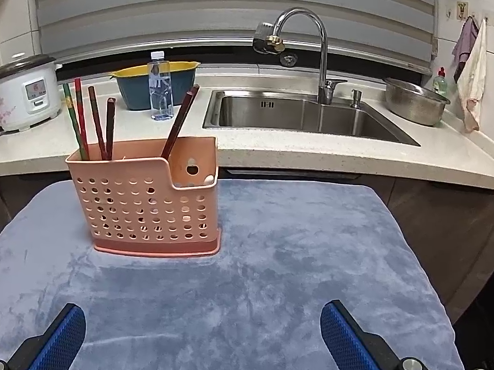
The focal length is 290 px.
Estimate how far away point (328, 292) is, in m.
0.312
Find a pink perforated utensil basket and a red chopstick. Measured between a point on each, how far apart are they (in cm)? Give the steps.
Pink perforated utensil basket: pixel (145, 204), depth ≈ 34.3 cm
Red chopstick: pixel (93, 96), depth ≈ 34.4 cm
Offset in the image plane ≈ 16.7 cm
Depth offset = 34.4 − 34.3 = 0.1 cm
Total distance = √(offset in the image plane² + depth offset²) = √(16.7² + 0.1²) = 16.7 cm
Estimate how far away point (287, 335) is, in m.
0.276
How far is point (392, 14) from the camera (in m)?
0.740
